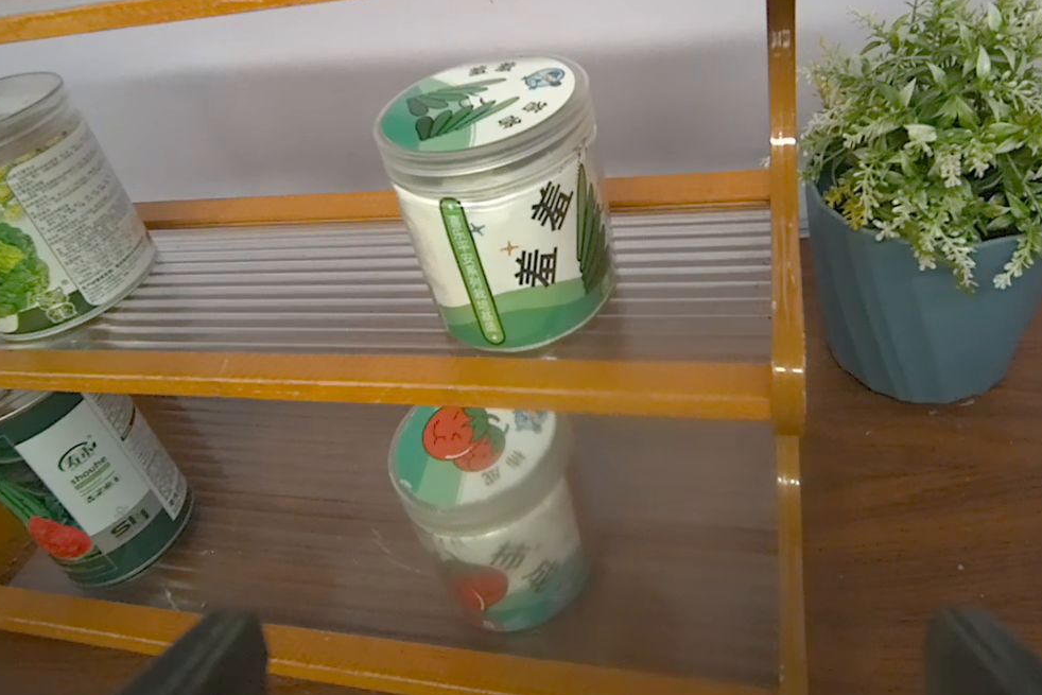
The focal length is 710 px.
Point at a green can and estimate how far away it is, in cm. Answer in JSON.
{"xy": [68, 457], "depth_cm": 36.4}
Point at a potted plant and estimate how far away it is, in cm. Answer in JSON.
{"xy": [952, 152], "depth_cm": 33.1}
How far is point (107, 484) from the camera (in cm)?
38.3
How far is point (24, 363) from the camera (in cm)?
33.5
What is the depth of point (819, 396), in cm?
44.6
